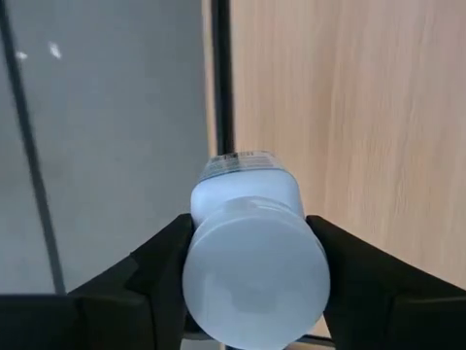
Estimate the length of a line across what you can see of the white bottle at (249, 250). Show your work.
Real span ≈ 3.3 cm
Edges: (188, 250), (323, 250)
Span in pixels = 323 - 188 = 135 px
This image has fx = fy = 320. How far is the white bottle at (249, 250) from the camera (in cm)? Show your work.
Distance = focal length * real span / span in pixels = 320 * 3.3 / 135 = 7.8 cm
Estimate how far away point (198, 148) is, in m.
1.20
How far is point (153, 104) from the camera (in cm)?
119.8
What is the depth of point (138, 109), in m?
1.22
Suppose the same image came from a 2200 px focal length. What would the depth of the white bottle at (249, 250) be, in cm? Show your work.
Distance = focal length * real span / span in pixels = 2200 * 3.3 / 135 = 53.8 cm
